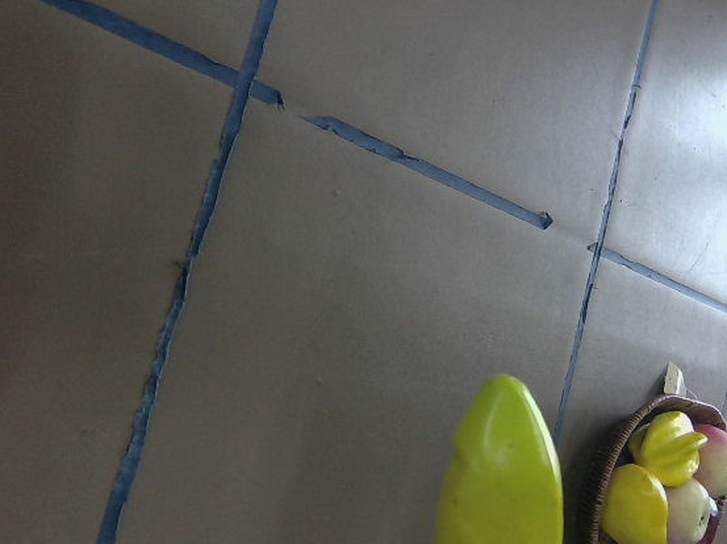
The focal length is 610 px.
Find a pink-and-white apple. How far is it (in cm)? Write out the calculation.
Pixel: (722, 455)
Endpoints: (719, 430), (719, 496)
Size in pixels = 496 − 430 = 66 px
Physical size ≈ 7.1 cm
Depth = focal length × physical size ÷ size in pixels = 610 × 7.1 ÷ 66 = 65.6 cm
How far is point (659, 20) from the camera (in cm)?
65.2
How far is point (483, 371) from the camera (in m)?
0.512
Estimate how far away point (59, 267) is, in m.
0.298
